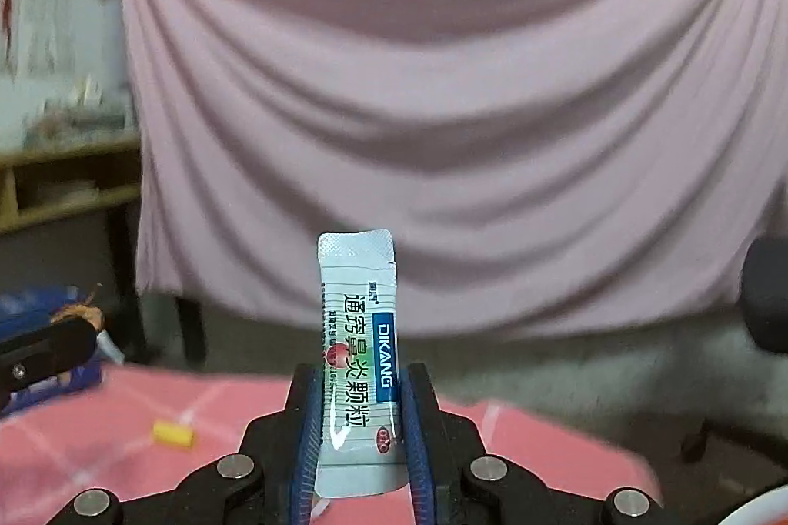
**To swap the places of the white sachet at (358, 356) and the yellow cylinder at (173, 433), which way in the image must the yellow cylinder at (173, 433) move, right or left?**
right

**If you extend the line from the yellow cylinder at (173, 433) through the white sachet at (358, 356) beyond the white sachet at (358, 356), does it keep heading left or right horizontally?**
right

